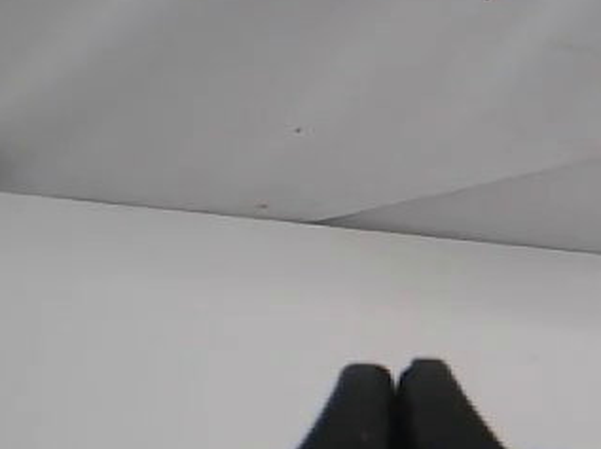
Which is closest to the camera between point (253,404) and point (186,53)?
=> Point (253,404)
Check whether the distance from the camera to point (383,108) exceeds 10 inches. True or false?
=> True
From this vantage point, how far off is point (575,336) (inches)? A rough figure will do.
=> 24 inches
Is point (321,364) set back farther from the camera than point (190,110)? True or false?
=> False
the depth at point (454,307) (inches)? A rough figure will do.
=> 24 inches
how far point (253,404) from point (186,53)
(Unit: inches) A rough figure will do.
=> 10 inches
